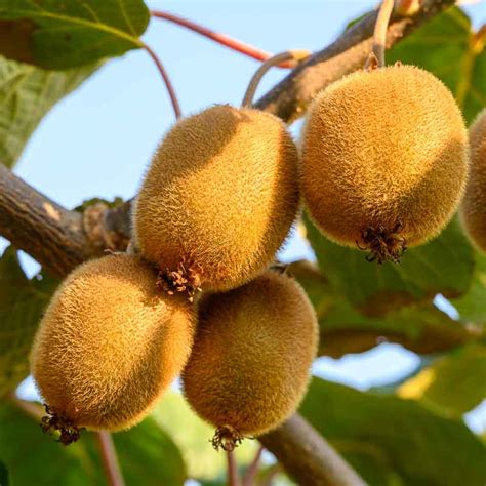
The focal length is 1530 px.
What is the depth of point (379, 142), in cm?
45.6
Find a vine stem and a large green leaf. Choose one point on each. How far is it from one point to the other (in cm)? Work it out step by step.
Vine stem: at (218, 37), depth ≈ 57.7 cm
Large green leaf: at (402, 276), depth ≈ 62.6 cm
Difference in the image plane ≈ 11.8 cm
Depth difference = 62.6 - 57.7 = 4.9 cm
Distance = √(difference in the image plane² + depth difference²) = √(11.8² + 4.9²) = 12.8 cm
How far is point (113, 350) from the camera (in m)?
0.460
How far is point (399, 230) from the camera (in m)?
0.465
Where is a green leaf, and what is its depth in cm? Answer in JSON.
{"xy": [373, 330], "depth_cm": 73.3}
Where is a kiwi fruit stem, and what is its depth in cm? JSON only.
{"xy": [267, 67], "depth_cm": 53.2}
